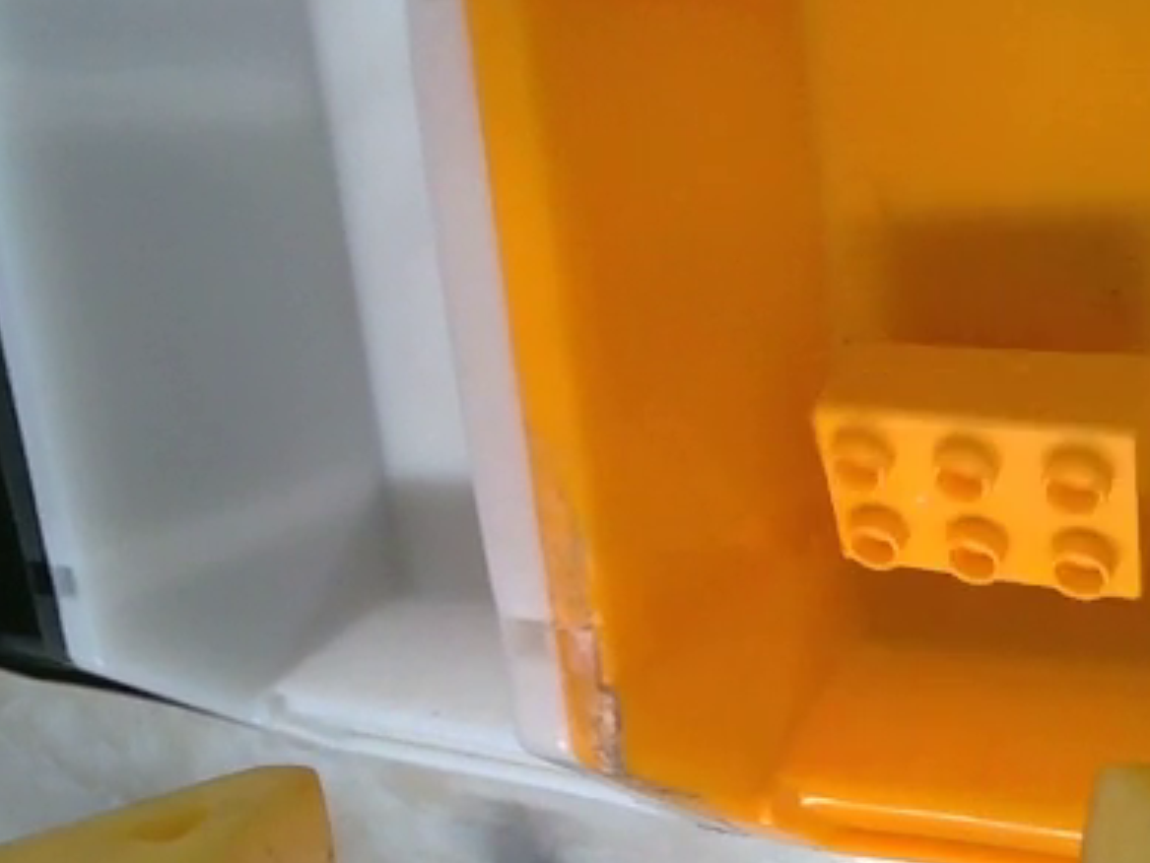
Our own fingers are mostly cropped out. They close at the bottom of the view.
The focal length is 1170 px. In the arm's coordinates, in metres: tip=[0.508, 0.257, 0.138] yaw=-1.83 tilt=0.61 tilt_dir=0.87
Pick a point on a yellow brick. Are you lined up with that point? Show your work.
Yellow brick: pixel (988, 468)
Spot straight below the gripper: (1027, 523)
Error right in the image ≈ -0.006 m
Error up in the image ≈ 0.008 m
Image right, in the arm's axes = (cos(yaw), sin(yaw)) = (cos(-1.83), sin(-1.83)) = (-0.256, -0.967)
Image up, in the arm's axes = (-sin(yaw), cos(yaw)) = (0.967, -0.256)
Move = error right * image right + error up * image up = -0.006 * (-0.256, -0.967) + 0.008 * (0.967, -0.256) = (0.009, 0.004) m
New position = tip + move = (0.508, 0.257) + (0.009, 0.004) = (0.517, 0.261) m
Distance to move = sqrt(0.009^2 + 0.004^2) = 0.010 m
Lined up (within 0.02 m)? 0.010 < 0.02, so yes
